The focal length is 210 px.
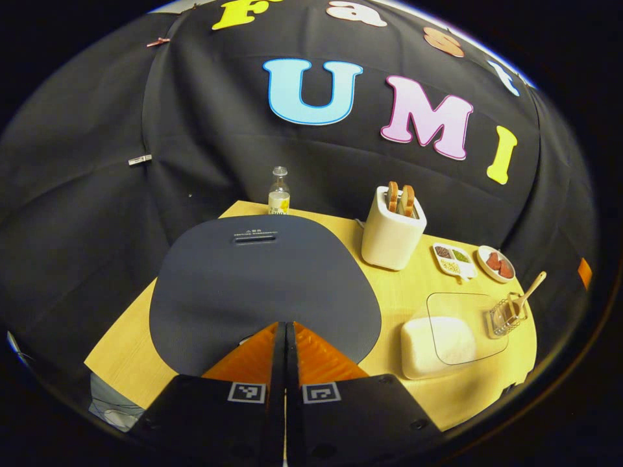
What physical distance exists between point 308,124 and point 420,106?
397 millimetres

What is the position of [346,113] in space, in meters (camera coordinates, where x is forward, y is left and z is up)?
(0.547, -0.122, 0.429)

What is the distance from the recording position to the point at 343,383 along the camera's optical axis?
66 mm

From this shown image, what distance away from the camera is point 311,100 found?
53.5 cm

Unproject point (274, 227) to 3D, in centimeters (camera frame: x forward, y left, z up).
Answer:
(24.7, 4.4, 0.9)

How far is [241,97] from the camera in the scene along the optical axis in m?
0.535

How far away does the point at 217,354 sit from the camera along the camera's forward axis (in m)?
0.120

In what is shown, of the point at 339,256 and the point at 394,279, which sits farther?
the point at 394,279

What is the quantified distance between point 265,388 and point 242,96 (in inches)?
31.34

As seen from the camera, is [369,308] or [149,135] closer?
[369,308]

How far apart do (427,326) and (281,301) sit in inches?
12.58

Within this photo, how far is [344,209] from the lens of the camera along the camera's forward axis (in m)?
0.727

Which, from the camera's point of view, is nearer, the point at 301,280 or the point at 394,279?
the point at 301,280

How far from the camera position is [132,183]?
1.824 feet

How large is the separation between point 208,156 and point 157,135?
0.268 m

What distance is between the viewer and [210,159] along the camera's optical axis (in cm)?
66.6

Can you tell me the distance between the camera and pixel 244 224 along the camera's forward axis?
244 millimetres
